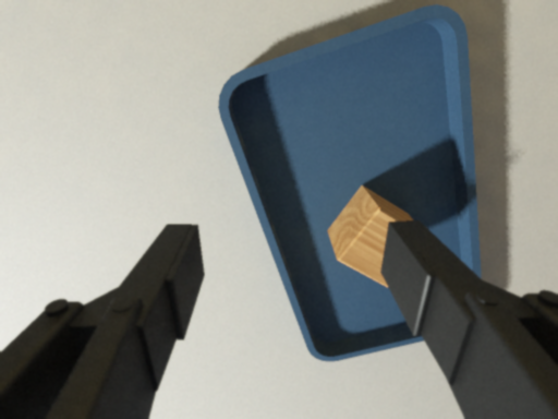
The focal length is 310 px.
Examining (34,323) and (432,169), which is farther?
(432,169)

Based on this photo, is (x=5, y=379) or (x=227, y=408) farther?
(x=227, y=408)

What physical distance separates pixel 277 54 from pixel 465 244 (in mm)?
232

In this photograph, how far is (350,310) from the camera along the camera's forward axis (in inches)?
12.88

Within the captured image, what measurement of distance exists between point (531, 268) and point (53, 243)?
18.34 inches

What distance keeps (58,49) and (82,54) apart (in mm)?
17

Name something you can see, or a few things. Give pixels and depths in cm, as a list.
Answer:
- tray (348, 142): 25.6 cm
- block (364, 232): 23.1 cm

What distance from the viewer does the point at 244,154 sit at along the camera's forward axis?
0.793 feet

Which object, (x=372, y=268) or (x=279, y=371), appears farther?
(x=279, y=371)

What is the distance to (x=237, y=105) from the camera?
0.243 m

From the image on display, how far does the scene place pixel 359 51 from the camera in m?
0.229

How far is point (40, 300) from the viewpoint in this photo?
320mm

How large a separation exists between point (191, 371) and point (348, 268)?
0.223 metres

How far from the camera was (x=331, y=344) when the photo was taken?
0.342 meters

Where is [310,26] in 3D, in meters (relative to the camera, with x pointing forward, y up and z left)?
(0.225, 0.131, -0.022)

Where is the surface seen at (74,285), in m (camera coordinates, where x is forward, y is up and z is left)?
(0.313, -0.076, 0.205)

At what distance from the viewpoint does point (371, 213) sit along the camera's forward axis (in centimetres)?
23.1

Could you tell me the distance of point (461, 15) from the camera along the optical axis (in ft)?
0.732
